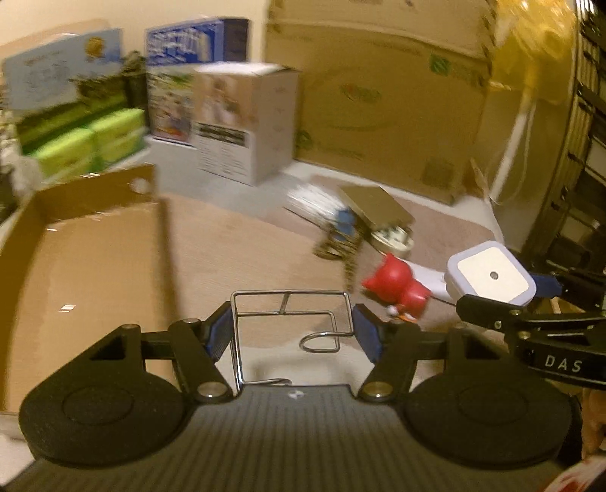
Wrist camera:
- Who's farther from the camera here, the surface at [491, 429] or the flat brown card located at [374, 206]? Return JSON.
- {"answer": "flat brown card located at [374, 206]"}
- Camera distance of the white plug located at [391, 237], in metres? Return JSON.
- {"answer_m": 0.346}
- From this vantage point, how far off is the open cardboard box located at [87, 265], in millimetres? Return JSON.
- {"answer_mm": 275}
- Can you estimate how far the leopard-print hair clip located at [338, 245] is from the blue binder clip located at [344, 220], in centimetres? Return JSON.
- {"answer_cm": 3.3}
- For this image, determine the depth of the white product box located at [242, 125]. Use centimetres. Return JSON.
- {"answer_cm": 38.9}
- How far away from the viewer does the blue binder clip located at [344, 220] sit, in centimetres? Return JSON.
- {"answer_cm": 34.1}
